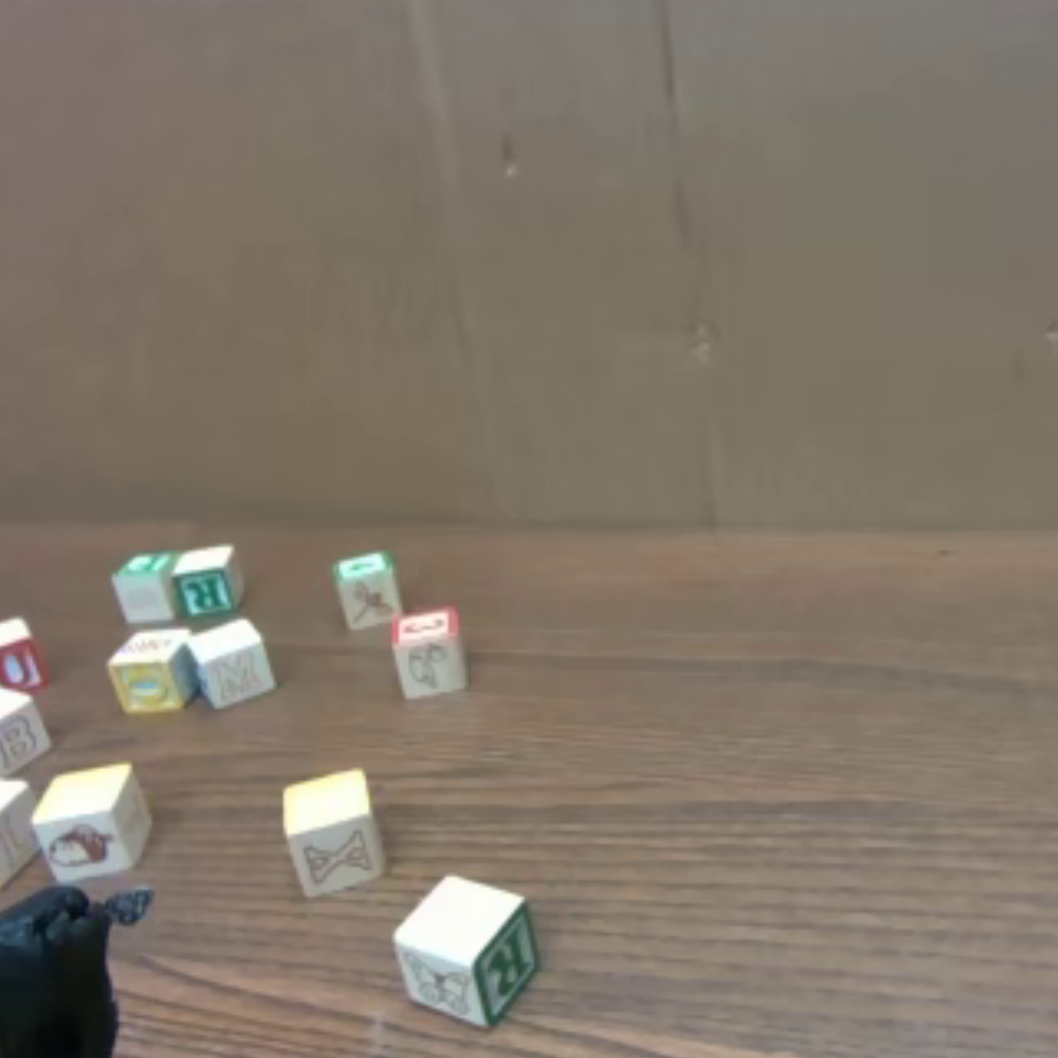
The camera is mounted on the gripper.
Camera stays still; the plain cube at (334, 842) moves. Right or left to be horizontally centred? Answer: Right
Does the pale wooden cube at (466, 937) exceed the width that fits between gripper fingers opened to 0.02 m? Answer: Yes
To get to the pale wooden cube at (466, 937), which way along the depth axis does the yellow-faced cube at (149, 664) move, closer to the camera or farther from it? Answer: Closer
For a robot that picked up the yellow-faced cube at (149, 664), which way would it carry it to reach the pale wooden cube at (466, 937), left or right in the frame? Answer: Right
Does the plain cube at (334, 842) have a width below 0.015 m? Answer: No
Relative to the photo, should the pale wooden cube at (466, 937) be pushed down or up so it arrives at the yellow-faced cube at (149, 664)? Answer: Up
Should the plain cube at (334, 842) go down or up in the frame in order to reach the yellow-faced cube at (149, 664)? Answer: Up
